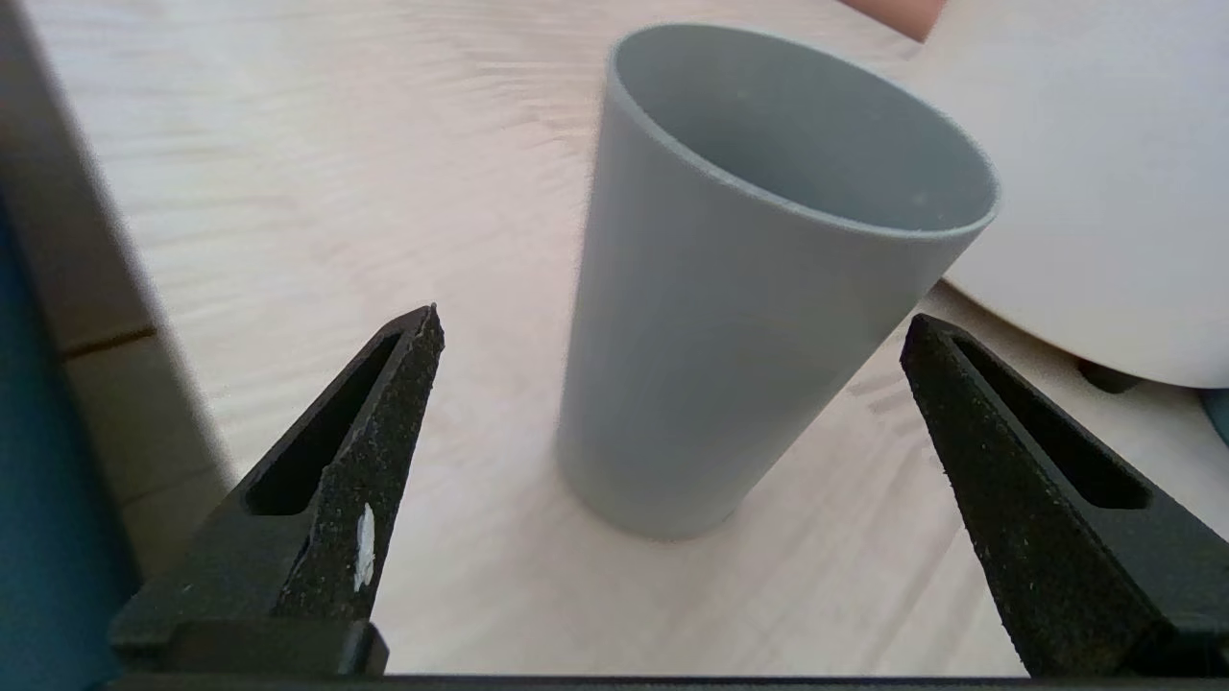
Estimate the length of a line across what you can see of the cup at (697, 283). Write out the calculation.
True span ≈ 7.1 cm
Endpoints: (580, 267), (907, 313)
Span in pixels = √((907 - 580)² + (313 - 267)²) = 330 px
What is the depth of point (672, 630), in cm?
17.0
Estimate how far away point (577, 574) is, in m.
0.176
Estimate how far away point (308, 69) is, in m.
0.361
